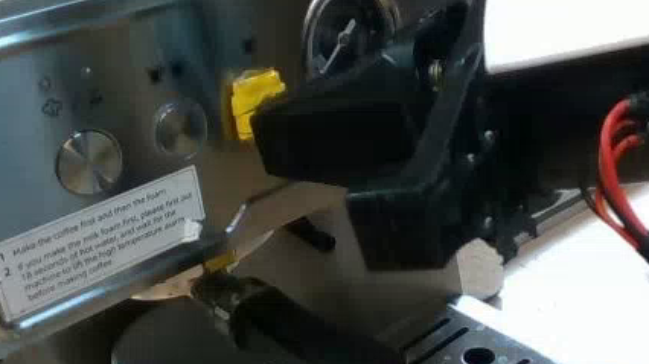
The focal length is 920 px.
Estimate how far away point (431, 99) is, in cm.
28.0
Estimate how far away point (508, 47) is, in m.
0.253
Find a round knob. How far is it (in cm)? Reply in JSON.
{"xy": [90, 157], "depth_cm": 27.2}
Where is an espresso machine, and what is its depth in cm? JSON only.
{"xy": [93, 28], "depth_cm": 26.1}
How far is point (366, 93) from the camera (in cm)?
27.8
